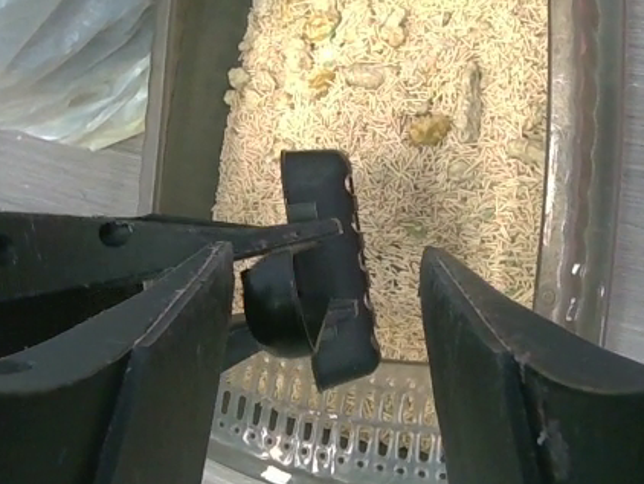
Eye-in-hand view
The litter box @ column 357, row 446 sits 0.172m from the gripper's fingertips.
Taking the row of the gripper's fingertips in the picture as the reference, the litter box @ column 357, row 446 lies below it.
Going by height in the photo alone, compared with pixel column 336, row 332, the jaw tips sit higher.
